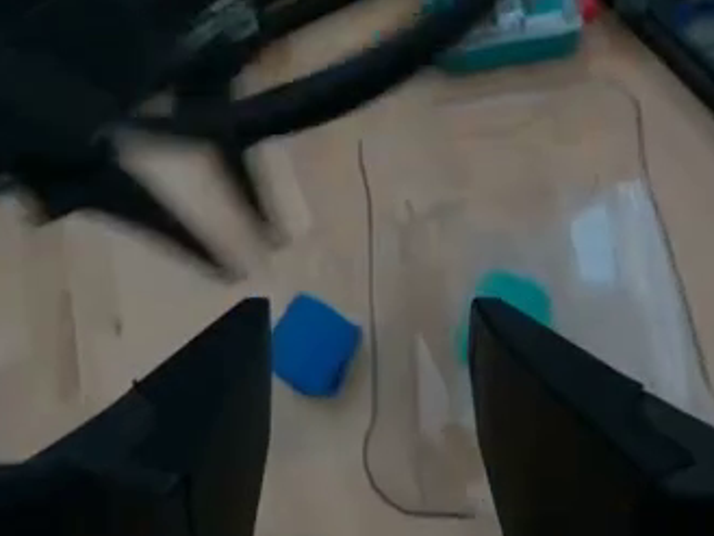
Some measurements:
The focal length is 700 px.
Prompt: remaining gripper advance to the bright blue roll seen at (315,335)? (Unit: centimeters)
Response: 30.8 cm

